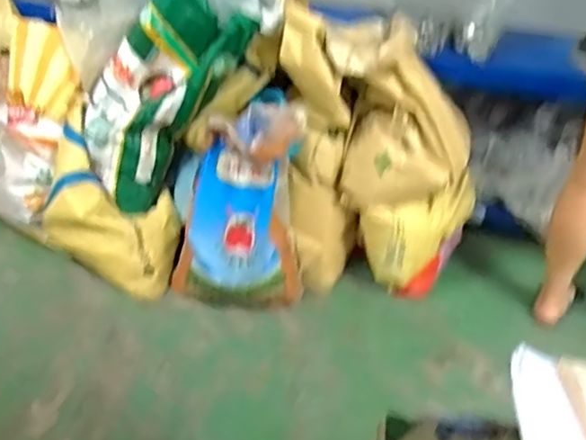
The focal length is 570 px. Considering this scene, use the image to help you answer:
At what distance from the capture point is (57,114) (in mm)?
1482

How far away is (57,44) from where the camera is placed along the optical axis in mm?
1438

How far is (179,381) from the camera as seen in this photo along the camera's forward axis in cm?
136.3

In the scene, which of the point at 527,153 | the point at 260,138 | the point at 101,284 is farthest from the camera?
the point at 527,153

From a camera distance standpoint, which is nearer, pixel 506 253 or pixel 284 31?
pixel 284 31

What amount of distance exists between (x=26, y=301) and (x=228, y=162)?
73.7 centimetres

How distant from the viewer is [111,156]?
1472 millimetres

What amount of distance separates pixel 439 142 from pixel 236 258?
22.14 inches

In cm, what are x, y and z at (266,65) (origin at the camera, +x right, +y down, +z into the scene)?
(-7.1, -39.9, 144.8)

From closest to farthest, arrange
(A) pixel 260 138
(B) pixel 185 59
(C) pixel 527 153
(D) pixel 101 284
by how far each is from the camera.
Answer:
(A) pixel 260 138 → (B) pixel 185 59 → (D) pixel 101 284 → (C) pixel 527 153

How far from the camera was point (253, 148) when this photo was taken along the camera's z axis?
4.193ft

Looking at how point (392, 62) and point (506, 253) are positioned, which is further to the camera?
point (506, 253)

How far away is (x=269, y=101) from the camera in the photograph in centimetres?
142.0

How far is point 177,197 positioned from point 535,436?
51.50 inches

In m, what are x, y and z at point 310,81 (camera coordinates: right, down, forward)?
(0.039, -0.336, 1.373)

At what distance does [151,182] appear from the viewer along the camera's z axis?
1.525m

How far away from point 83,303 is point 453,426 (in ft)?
4.306

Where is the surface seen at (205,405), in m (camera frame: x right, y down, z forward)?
(-0.207, 0.428, 1.321)

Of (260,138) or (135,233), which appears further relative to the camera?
(135,233)

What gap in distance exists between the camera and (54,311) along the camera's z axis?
1551 mm

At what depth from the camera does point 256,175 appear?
4.469 ft

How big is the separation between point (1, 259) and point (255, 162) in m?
0.870

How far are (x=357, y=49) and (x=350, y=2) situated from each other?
1.951ft
